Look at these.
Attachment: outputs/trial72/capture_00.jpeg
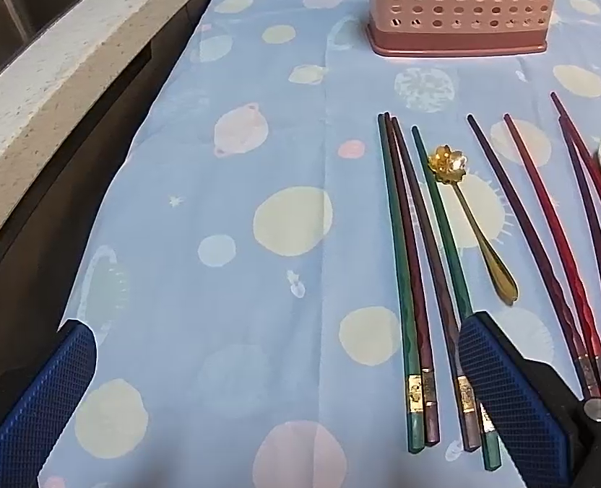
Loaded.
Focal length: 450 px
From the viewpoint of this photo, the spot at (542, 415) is 0.07 meters away.
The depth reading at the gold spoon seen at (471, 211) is 0.28 meters.
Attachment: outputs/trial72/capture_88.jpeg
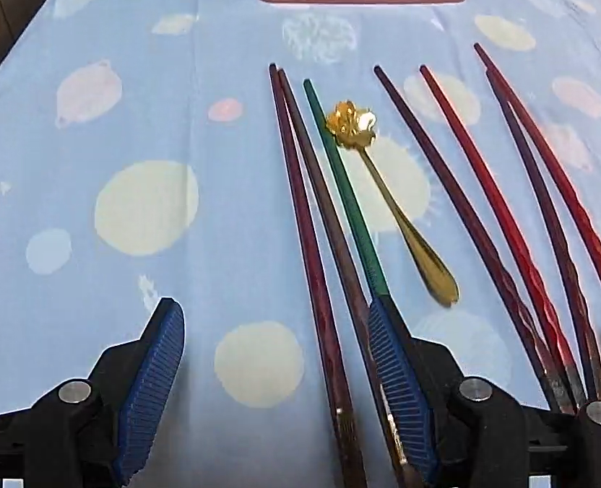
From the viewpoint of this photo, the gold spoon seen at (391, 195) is 0.21 meters away.
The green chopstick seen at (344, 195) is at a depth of 0.21 meters.
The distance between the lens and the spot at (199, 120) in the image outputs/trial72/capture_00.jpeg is 0.35 meters.
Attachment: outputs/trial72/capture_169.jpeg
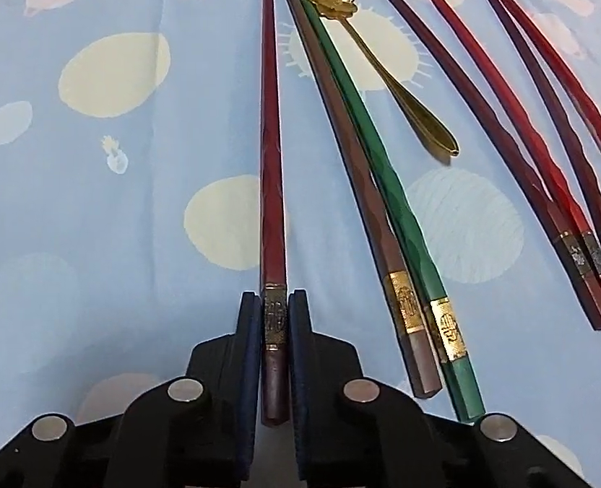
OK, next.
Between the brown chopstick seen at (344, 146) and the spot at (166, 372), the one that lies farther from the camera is the brown chopstick seen at (344, 146).
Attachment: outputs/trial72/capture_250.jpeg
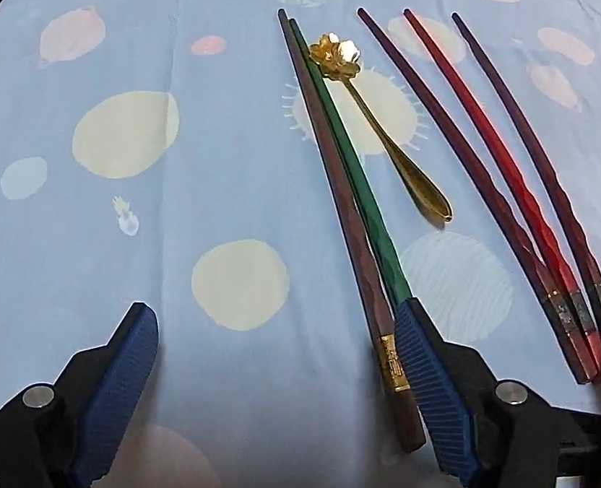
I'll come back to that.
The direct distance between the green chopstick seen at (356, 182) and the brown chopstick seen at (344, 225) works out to 0.02 meters.
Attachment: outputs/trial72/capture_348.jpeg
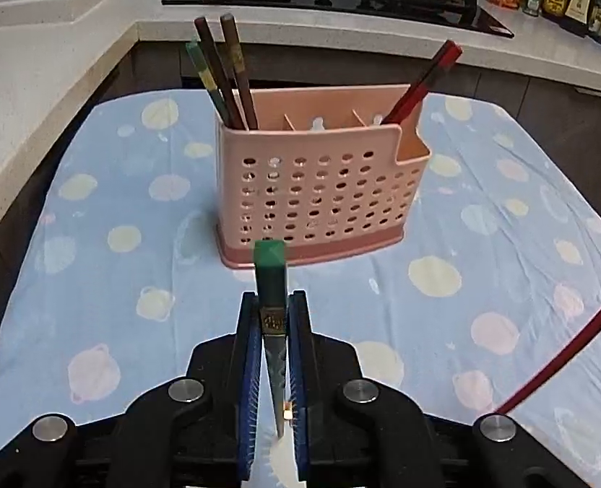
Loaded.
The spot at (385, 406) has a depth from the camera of 0.08 meters.
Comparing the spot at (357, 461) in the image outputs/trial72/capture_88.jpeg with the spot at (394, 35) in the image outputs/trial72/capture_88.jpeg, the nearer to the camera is the spot at (357, 461) in the image outputs/trial72/capture_88.jpeg.
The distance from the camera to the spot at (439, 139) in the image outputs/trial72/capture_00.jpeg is 0.32 meters.
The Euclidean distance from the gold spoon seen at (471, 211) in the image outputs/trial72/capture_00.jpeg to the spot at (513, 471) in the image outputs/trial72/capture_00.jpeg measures 0.16 meters.
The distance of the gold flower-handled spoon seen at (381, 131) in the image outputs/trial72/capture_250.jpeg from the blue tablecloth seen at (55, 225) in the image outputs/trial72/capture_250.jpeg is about 0.15 meters.
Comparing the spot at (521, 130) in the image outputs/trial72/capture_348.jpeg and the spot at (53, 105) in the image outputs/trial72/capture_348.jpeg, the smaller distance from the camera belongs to the spot at (53, 105) in the image outputs/trial72/capture_348.jpeg.
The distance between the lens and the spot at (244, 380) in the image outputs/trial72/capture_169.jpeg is 0.08 meters.
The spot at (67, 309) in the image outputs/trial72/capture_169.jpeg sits 0.13 meters from the camera.
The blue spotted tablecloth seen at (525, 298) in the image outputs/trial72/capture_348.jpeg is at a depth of 0.41 meters.
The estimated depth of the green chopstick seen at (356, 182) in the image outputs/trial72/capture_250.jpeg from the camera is 0.18 meters.
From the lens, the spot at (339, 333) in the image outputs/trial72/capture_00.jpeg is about 0.24 meters away.
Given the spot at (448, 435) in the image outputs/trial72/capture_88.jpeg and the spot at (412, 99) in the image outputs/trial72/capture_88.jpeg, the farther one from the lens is the spot at (412, 99) in the image outputs/trial72/capture_88.jpeg.
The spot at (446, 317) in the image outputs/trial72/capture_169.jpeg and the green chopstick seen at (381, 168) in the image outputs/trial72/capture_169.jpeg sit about 0.06 meters from each other.
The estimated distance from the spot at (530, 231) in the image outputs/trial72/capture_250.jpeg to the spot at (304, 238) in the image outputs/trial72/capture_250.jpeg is 0.10 meters.
